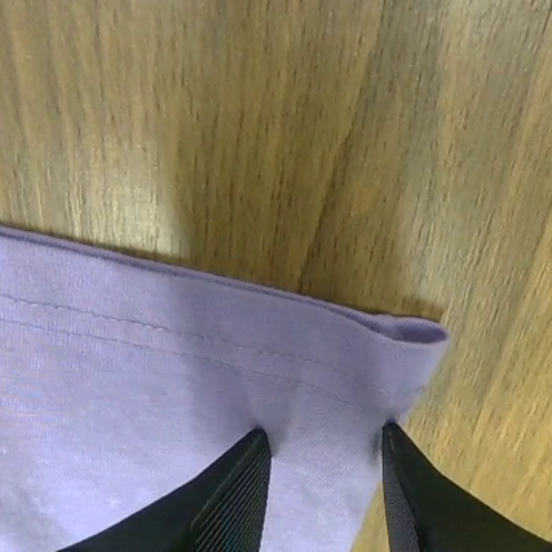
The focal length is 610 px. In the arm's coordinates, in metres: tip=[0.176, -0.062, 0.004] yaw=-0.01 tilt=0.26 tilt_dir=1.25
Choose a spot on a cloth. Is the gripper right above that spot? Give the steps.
Cloth: pixel (42, 384)
Spot straight below the gripper: (318, 436)
Gap right in the image ≈ -0.060 m
Gap up in the image ≈ 0.021 m
Image right, in the arm's axes = (cos(yaw), sin(yaw)) = (cos(-0.01), sin(-0.01)) = (1.000, -0.010)
Image up, in the arm's axes = (-sin(yaw), cos(yaw)) = (0.010, 1.000)
Move = gap right × image right + gap up × image up = -0.060 × (1.000, -0.010) + 0.021 × (0.010, 1.000) = (-0.060, 0.022) m
Goal = tip + move = (0.176, -0.062) + (-0.060, 0.022) = (0.116, -0.040) m
Distance to move = √((-0.060)² + 0.022²) = 0.064 m
Lined up (within 0.02 m)? 0.064 ≥ 0.02, so no
